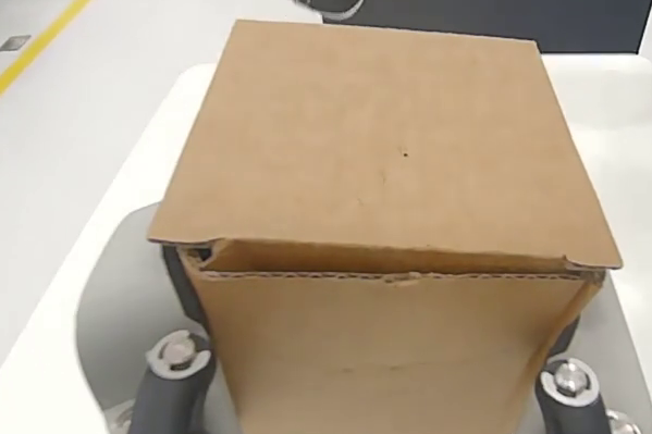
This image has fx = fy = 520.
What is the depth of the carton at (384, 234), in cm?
9.0
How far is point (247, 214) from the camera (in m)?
0.091
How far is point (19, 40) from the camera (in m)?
2.250
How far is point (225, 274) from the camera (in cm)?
8.9
